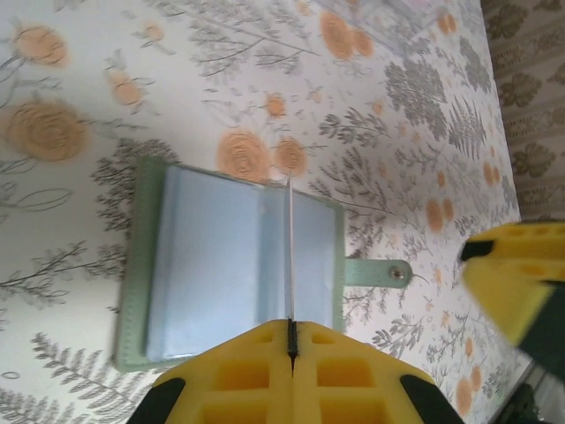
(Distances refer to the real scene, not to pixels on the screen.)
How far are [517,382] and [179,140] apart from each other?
57.6 centimetres

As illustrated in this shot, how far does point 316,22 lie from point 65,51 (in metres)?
0.206

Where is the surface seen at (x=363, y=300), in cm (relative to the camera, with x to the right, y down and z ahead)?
(6.4, 7.3, 28.3)

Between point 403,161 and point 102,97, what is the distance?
0.942 ft

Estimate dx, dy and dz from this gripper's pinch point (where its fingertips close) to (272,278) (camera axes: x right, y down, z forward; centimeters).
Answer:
(-1.0, 0.8, 13.0)

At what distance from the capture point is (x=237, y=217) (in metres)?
0.212

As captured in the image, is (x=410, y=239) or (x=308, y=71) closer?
(x=308, y=71)

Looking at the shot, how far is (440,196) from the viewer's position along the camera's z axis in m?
0.408

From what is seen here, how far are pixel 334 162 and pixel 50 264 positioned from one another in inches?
8.15

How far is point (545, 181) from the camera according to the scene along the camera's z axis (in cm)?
64.7

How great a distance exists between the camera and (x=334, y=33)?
31.0 cm

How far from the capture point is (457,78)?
19.92 inches

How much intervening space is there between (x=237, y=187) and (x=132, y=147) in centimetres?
6.5

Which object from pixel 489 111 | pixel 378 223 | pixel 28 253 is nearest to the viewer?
pixel 28 253

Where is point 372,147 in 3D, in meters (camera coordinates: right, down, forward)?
(0.083, -0.061, 0.326)

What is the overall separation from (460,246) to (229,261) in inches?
13.24

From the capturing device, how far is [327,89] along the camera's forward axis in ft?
0.954

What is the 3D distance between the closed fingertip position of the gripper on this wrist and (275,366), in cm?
2.6

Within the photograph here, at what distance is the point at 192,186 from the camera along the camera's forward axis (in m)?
0.195

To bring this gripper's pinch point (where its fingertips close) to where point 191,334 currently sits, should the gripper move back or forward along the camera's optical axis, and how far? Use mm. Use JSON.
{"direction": "forward", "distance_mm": 88}

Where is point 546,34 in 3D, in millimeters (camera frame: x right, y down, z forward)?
(484, -331, 632)

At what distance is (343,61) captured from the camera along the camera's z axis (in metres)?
0.313

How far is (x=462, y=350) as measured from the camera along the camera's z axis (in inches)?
15.42

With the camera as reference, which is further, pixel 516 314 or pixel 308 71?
pixel 308 71

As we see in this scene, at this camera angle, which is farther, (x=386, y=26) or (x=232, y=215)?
(x=386, y=26)

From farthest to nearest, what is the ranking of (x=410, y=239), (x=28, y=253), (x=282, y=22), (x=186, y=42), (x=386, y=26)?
(x=386, y=26) → (x=410, y=239) → (x=282, y=22) → (x=186, y=42) → (x=28, y=253)

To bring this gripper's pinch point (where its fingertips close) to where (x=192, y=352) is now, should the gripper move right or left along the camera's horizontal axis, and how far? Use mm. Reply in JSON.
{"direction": "left", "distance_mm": 51}
